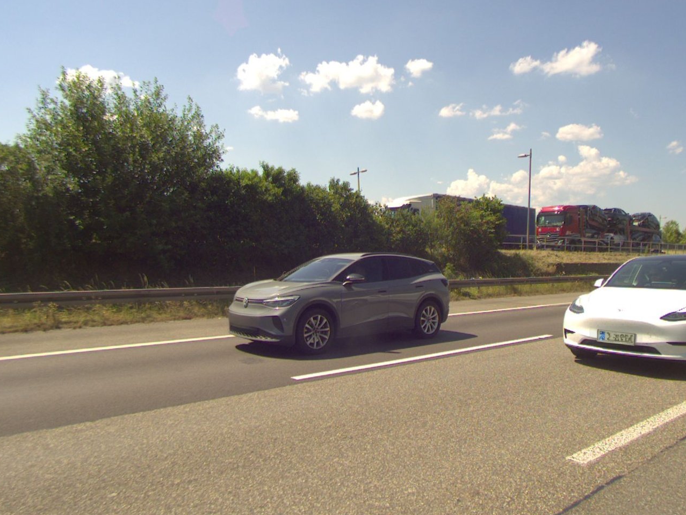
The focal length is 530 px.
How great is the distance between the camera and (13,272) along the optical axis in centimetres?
1469

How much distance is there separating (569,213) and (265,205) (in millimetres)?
28904

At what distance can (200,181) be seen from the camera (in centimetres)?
1655

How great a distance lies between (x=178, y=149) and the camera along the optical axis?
1678cm

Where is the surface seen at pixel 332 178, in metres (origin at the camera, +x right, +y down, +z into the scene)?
(-0.41, -3.11, 21.79)

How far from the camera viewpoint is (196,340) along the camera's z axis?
9729 mm

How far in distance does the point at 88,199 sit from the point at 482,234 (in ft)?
59.2

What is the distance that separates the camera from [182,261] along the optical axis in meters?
17.6

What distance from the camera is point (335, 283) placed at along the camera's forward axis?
885cm

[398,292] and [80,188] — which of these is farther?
[80,188]

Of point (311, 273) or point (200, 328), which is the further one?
point (200, 328)

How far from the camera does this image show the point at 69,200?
15.4 meters

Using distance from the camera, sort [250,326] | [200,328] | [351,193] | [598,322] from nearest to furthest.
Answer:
1. [598,322]
2. [250,326]
3. [200,328]
4. [351,193]

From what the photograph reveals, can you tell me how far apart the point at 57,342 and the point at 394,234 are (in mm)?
15563

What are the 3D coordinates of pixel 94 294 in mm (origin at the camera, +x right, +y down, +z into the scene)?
(-5694, 822, 12283)

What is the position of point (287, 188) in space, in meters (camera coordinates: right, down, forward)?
(-2.04, -2.47, 19.80)

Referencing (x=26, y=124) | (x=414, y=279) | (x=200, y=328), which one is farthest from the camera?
(x=26, y=124)

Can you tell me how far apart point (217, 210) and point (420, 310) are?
1033 centimetres

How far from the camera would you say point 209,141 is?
674 inches

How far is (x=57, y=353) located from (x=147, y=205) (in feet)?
27.6

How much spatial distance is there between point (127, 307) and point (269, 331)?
630cm

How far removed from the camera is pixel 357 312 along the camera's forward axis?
29.7 feet

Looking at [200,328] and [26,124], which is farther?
[26,124]
